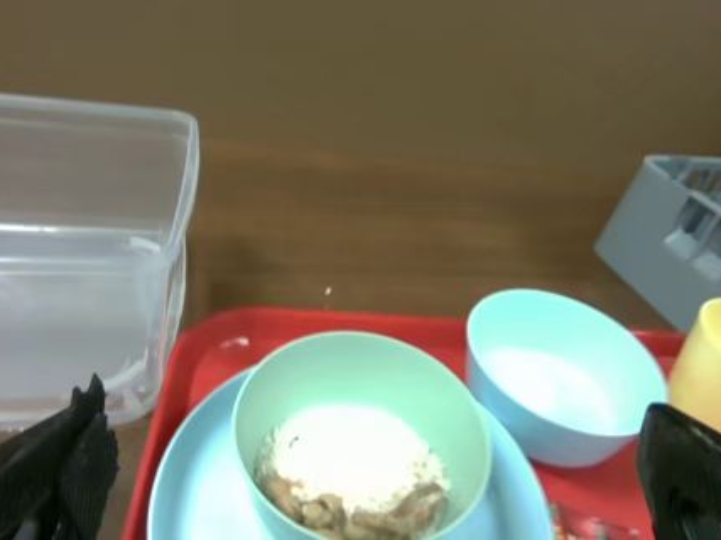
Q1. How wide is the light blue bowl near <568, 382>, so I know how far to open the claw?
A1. The estimated width of the light blue bowl near <568, 382> is 4.6 in.

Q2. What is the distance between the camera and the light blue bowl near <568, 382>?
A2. Measured from the camera, the light blue bowl near <568, 382> is 14.5 in away.

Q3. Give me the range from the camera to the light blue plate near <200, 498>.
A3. The photo places the light blue plate near <200, 498> at a depth of 10.2 in.

